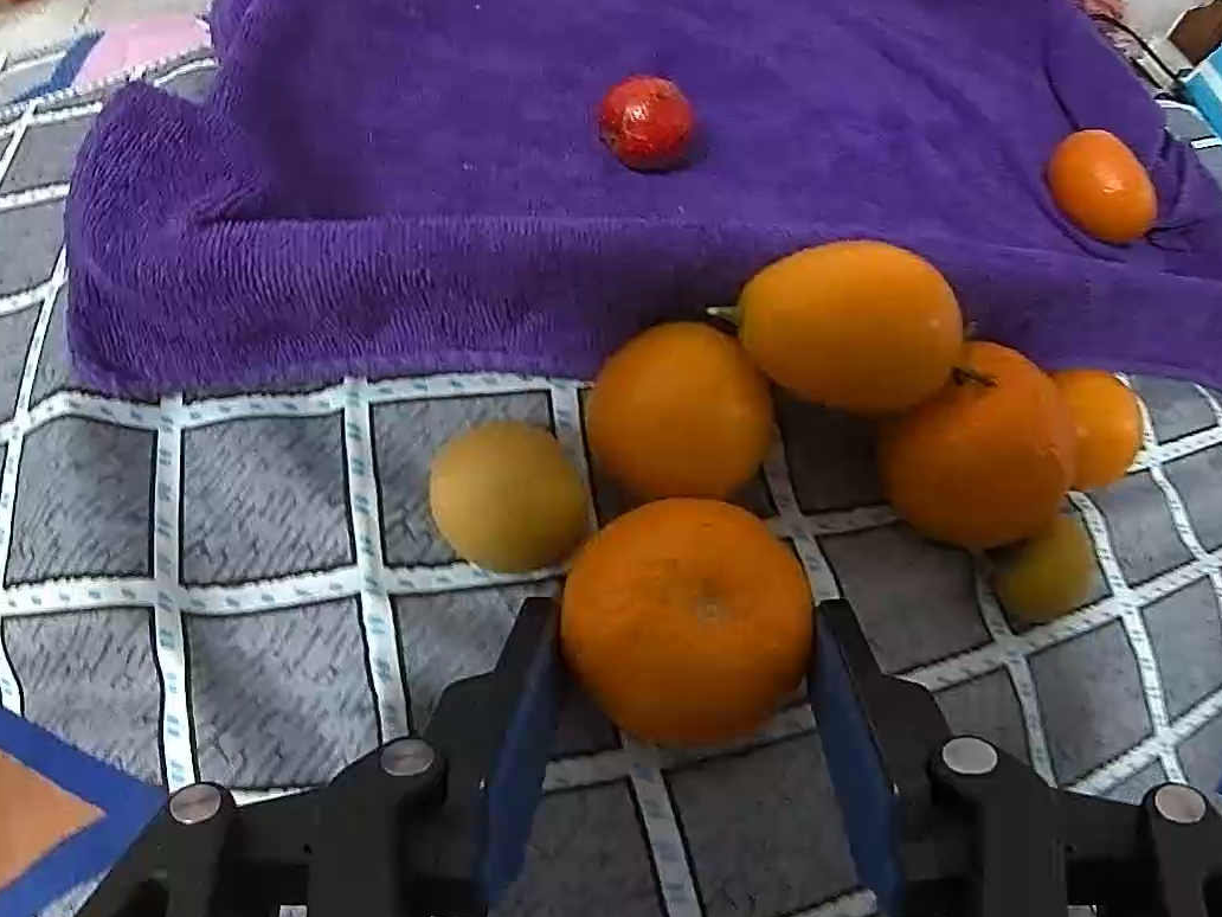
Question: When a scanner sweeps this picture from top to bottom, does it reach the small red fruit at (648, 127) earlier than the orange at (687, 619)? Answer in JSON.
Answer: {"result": "yes"}

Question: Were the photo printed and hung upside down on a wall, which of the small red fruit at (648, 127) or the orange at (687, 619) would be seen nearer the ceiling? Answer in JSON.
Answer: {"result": "the orange"}

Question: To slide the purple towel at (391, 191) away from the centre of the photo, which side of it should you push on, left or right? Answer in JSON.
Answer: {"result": "right"}

